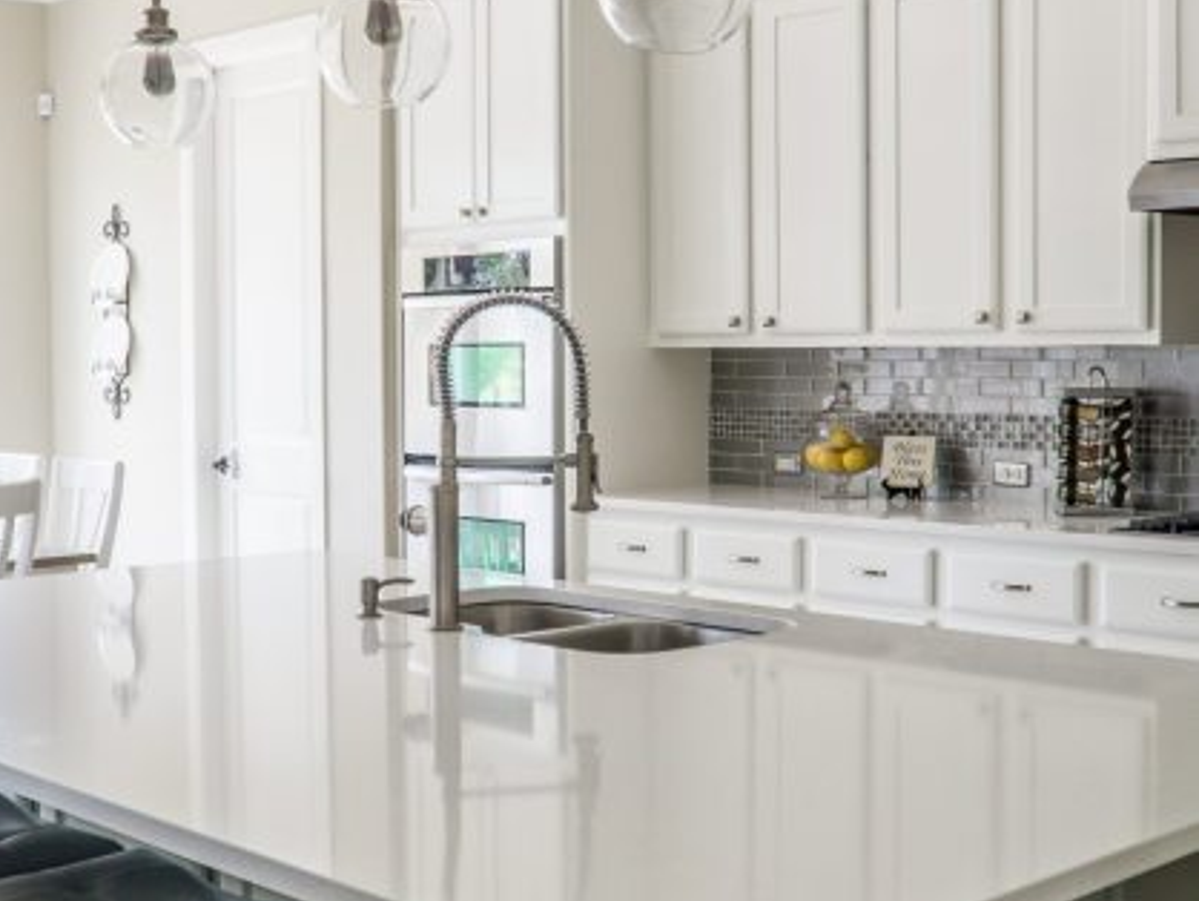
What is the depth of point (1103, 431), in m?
4.355
